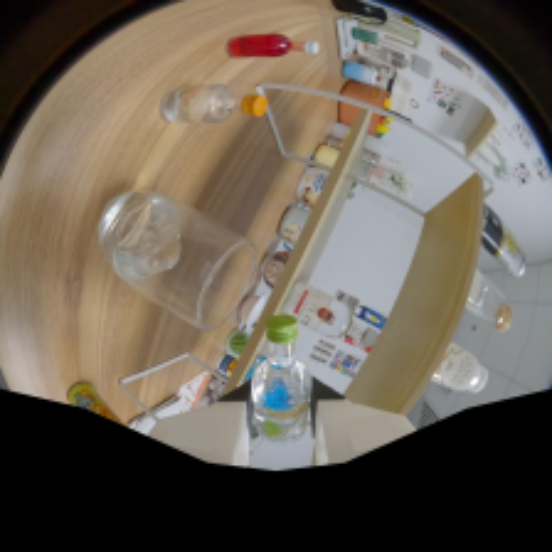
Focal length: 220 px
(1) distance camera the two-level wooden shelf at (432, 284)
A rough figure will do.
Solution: 22 centimeters
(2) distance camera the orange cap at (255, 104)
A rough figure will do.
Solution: 11 centimeters
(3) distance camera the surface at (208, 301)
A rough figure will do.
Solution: 15 centimeters
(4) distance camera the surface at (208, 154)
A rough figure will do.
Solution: 22 centimeters
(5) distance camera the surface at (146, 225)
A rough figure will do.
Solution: 11 centimeters
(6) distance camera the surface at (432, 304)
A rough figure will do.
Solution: 21 centimeters
